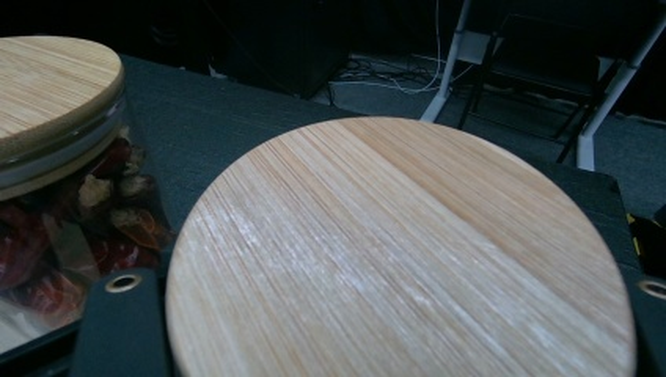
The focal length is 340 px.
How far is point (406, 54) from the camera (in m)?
2.15
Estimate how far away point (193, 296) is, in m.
0.06
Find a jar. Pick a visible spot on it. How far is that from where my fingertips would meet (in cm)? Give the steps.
Where the fingertips would meet: pixel (359, 208), depth ≈ 11.2 cm
Jar: pixel (401, 252), depth ≈ 6.7 cm
Forward = object depth − fingertip depth = 6.7 − 11.2 = -4.5 cm
Right of the fingertips ≈ 0.5 cm
Down from the fingertips ≈ 0.6 cm
Total distance = √(forward² + right² + down²) = √((-4.5)² + 0.5² + 0.6²) = 4.6 cm
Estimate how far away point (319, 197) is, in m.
0.08
